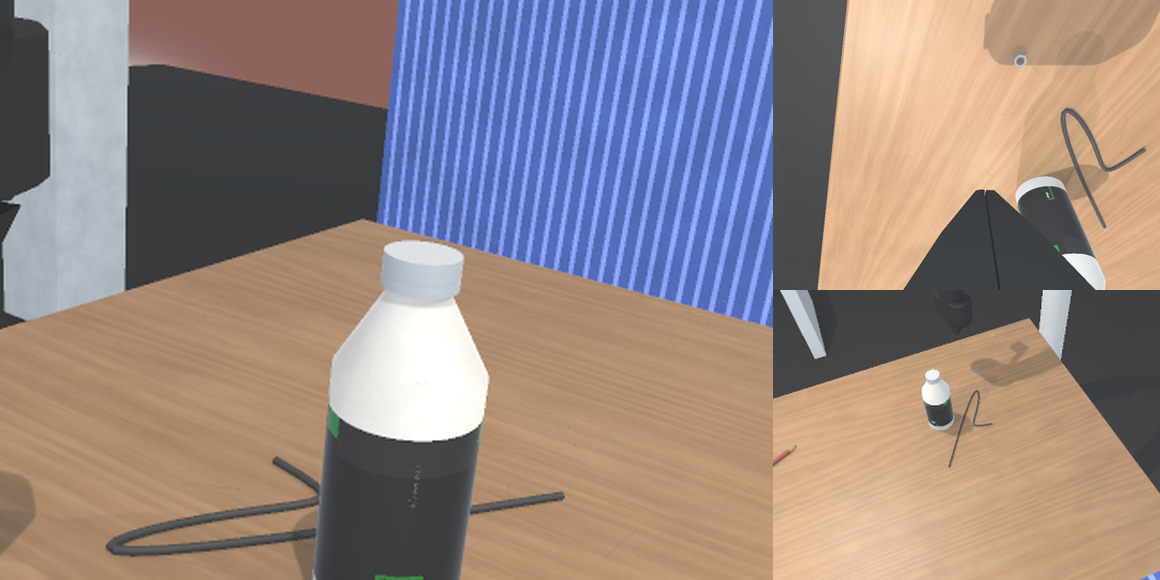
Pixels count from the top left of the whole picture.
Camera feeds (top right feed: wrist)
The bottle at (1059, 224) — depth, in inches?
It's about 9.1 inches away.
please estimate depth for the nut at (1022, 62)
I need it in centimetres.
19.1 centimetres from the camera.
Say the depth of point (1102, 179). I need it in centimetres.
The camera is 28.5 centimetres from point (1102, 179).
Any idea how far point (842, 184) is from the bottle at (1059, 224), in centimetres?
Around 24.7 centimetres.
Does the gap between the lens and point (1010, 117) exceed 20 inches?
no
